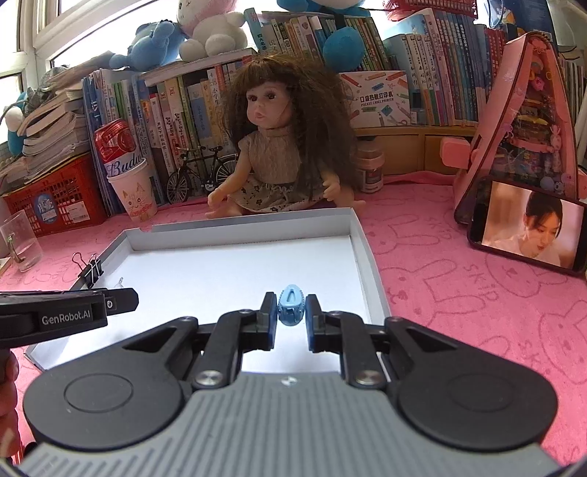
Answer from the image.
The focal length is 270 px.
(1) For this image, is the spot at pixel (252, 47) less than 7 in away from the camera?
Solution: no
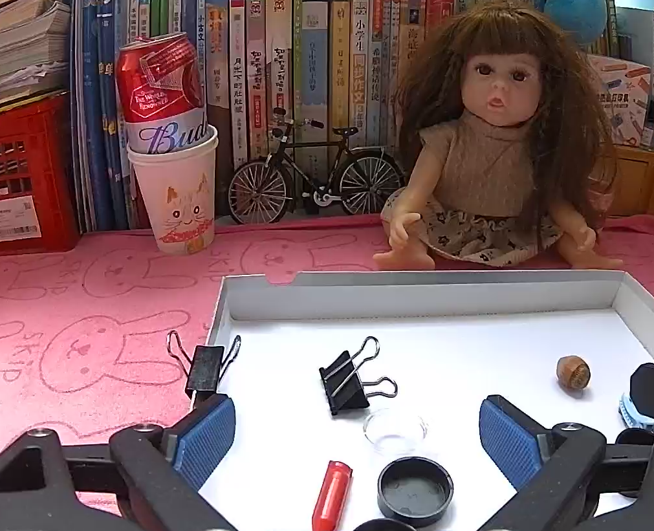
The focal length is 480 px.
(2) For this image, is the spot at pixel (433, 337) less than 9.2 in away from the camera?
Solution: no
